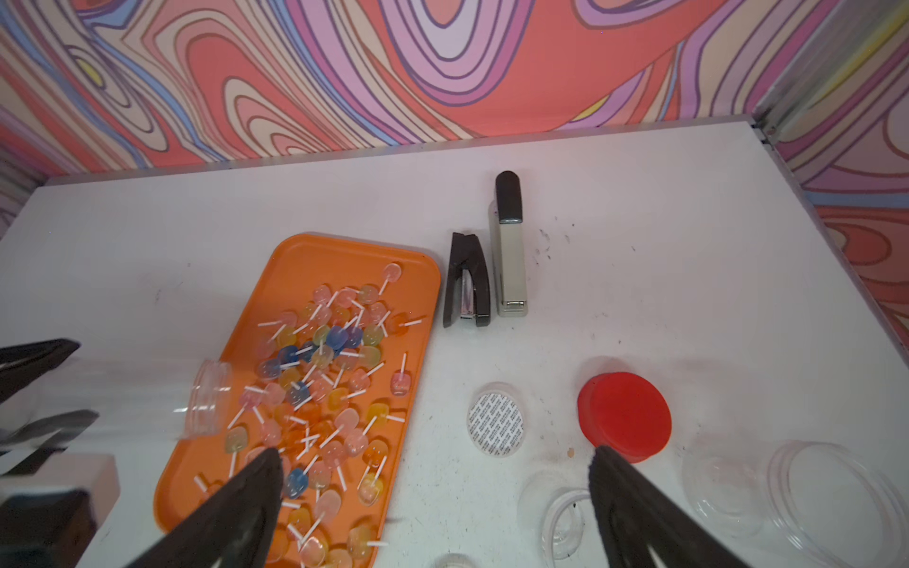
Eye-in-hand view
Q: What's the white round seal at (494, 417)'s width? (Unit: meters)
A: 0.054 m
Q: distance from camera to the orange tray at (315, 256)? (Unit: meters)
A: 0.411 m
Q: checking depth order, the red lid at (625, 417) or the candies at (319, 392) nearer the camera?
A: the red lid
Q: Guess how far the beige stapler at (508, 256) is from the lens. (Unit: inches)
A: 13.3 in
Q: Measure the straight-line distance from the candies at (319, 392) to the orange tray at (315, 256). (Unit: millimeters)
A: 164 mm
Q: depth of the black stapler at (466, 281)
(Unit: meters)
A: 0.353 m
